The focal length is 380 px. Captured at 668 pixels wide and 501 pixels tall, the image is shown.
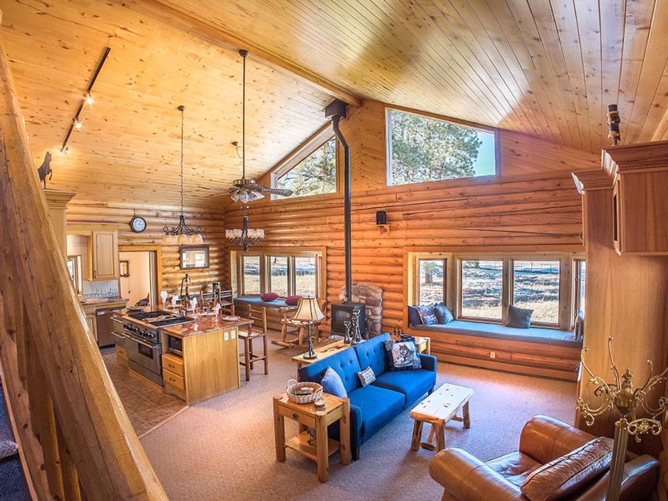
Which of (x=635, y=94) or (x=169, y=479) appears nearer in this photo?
(x=635, y=94)

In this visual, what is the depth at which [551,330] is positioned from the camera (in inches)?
239

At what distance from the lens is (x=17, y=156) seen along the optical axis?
1.31 meters

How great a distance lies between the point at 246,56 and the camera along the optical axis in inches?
218

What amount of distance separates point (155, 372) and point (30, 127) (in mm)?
4098

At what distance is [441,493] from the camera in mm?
3284

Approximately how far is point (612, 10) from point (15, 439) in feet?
9.83

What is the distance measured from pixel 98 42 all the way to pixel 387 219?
16.8 ft

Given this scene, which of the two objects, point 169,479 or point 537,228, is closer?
point 169,479

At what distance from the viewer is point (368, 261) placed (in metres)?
7.85

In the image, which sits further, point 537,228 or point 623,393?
point 537,228

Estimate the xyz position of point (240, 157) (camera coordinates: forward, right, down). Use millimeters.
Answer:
(8498, -2051, -2055)

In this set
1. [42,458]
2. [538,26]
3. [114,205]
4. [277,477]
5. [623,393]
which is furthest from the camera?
[114,205]

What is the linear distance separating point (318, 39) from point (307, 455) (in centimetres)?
442

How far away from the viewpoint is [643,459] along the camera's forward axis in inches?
95.9

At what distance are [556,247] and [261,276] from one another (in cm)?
693

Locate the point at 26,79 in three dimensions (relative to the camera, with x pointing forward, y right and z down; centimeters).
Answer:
(505, -396, -220)

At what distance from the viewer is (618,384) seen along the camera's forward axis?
62.0 inches

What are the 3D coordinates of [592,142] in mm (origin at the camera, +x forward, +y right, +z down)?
(4693, 3232, -1348)

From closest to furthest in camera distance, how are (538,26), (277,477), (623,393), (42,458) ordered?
1. (42,458)
2. (623,393)
3. (538,26)
4. (277,477)

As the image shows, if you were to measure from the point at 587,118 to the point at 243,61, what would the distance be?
463 cm

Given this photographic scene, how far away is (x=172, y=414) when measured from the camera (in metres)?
4.87

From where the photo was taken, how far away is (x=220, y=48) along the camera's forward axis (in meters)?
5.47
